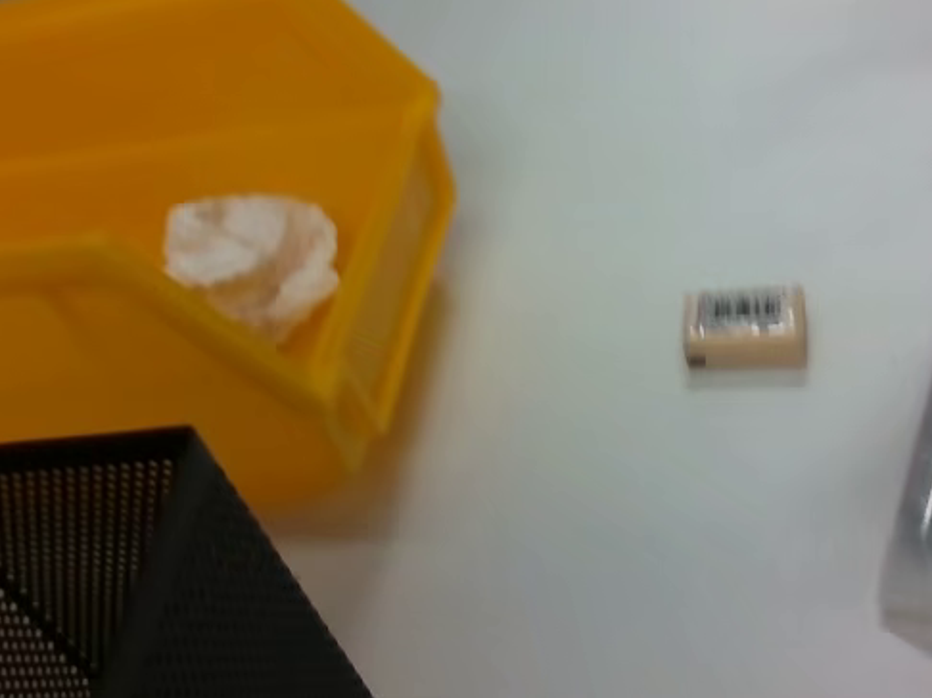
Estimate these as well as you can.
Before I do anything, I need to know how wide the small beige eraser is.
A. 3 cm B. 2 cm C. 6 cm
A
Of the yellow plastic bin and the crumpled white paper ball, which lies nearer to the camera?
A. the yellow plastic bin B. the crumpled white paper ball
A
